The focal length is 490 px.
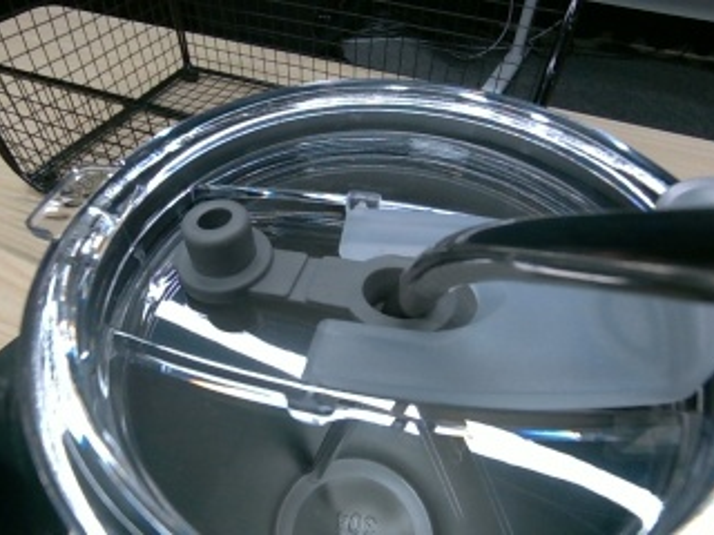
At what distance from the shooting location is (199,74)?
0.463 meters

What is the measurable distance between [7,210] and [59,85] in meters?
0.132

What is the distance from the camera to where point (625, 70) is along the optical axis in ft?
6.097

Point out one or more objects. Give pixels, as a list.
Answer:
- clear lid [389,313]

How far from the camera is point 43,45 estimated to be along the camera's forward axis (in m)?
0.490

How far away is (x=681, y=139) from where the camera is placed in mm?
403

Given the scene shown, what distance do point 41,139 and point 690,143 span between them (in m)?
0.515

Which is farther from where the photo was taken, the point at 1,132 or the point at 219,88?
the point at 219,88

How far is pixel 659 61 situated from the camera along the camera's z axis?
1.920 metres

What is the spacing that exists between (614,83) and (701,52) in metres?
0.461

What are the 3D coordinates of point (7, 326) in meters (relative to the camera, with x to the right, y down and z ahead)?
(-0.197, 0.033, 0.259)

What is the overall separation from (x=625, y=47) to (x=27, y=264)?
229.9cm

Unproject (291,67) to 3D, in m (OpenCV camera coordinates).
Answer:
(-0.066, -0.199, 0.479)

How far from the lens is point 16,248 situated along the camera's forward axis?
0.298 meters

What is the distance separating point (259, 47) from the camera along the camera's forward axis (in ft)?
1.671

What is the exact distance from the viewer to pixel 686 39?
6.368 ft

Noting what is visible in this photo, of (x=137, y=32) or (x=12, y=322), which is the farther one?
(x=137, y=32)
